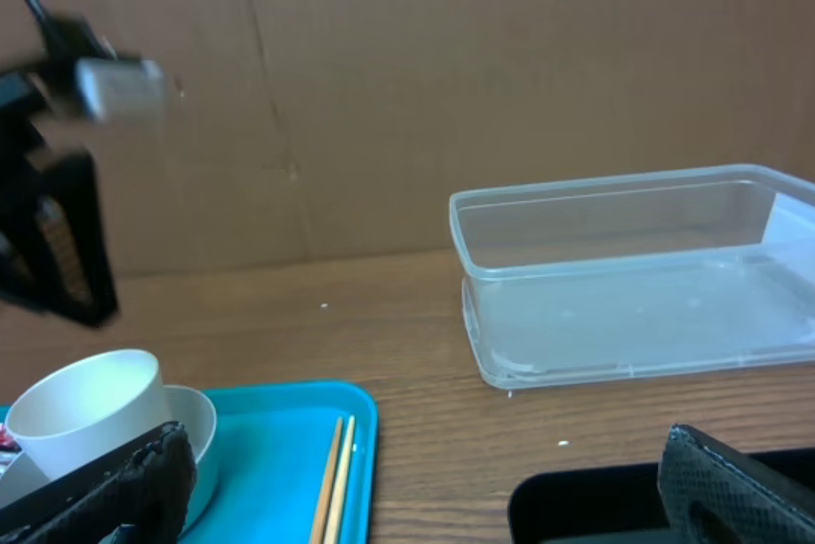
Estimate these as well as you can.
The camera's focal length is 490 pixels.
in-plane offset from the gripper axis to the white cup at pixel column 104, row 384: 202 mm to the left, 121 mm down.
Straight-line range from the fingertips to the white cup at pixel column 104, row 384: 294 mm.
